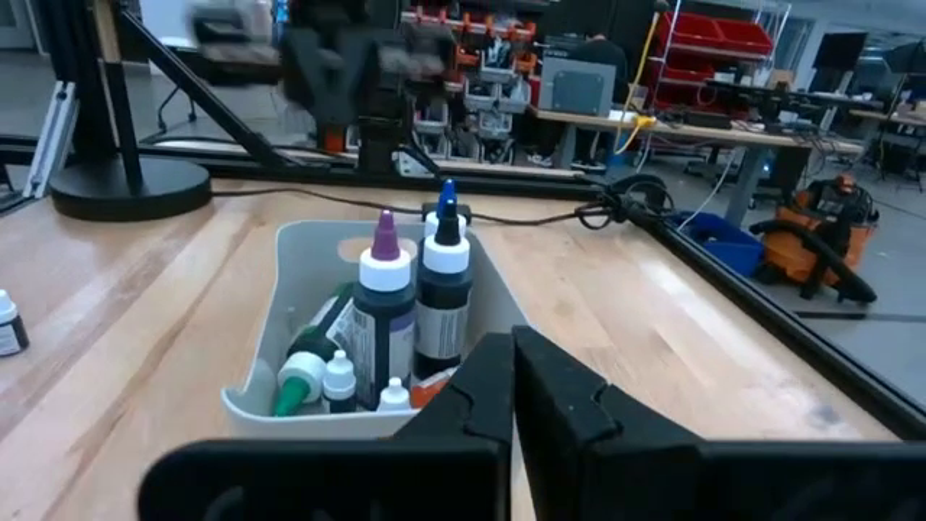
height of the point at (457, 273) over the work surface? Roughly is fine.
3 inches
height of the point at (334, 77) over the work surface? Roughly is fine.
7 inches
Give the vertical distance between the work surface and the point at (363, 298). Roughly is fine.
3 inches
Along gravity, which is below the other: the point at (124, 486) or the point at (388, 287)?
The point at (124, 486)
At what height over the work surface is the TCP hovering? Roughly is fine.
6 inches
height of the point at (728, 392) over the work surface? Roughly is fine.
0 inches
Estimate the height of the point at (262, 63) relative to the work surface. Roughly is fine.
7 inches
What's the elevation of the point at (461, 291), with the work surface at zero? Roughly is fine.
3 inches
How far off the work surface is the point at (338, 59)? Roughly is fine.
7 inches
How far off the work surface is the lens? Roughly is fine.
8 inches
